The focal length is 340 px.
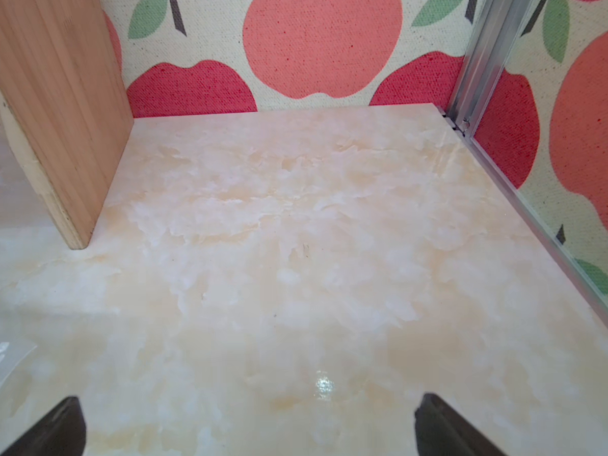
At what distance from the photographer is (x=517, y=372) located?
23.8 cm

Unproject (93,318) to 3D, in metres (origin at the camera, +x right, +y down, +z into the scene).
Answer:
(-0.152, 0.061, 0.224)

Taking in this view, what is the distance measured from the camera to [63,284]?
0.787ft

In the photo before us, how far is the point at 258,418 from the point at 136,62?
405mm

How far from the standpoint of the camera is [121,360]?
0.681ft

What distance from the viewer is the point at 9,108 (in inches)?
6.85

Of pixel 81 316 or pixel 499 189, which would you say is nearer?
pixel 81 316

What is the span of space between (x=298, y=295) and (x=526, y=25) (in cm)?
38.2

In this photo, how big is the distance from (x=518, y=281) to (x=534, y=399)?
0.284 ft

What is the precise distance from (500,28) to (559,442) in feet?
1.303

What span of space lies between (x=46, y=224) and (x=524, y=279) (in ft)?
1.309

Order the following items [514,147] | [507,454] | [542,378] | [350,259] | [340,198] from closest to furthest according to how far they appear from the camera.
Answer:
[507,454] → [542,378] → [350,259] → [340,198] → [514,147]

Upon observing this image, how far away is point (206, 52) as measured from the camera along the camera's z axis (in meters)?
0.410

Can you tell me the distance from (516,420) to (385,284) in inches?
3.98

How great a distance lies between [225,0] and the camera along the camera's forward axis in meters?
0.381

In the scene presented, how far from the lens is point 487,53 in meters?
0.451

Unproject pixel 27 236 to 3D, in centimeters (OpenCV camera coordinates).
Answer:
(-24.6, 0.7, 26.7)

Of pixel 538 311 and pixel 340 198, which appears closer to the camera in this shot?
pixel 538 311

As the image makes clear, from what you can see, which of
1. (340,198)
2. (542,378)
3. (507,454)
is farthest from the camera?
(340,198)

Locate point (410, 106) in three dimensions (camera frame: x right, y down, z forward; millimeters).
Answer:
(130, -145, 466)

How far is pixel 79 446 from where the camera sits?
87 mm

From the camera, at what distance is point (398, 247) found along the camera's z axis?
0.992ft

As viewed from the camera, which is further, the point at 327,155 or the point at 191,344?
the point at 327,155
